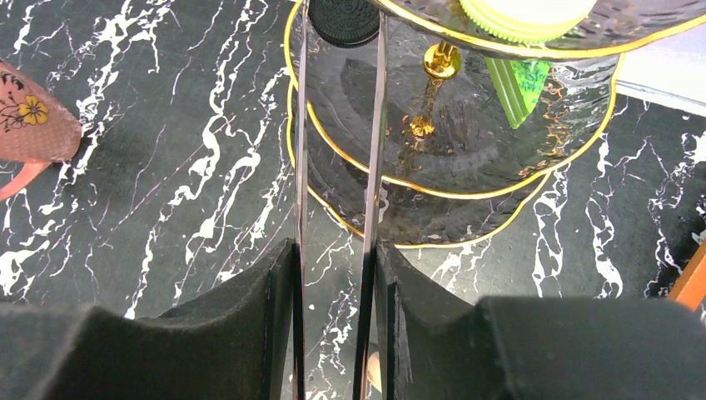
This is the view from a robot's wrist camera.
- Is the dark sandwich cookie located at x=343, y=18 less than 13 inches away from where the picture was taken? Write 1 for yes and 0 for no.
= 1
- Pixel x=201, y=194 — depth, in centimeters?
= 34.3
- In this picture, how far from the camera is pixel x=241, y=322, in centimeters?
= 7.2
